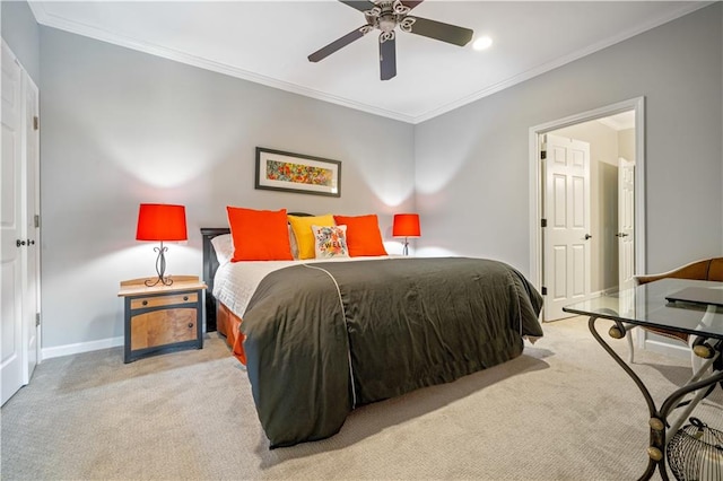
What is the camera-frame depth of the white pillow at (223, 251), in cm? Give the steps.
Edge pixels: (219, 235), (229, 262)
Actual size across the line of sight ≈ 26.9 cm
Size in pixels = √((229 − 219)² + (262 − 235)²) = 29 px
Focal length ≈ 320 px
Depth = focal length × actual size / size in pixels = 320 × 26.9 / 29 = 296.8 cm
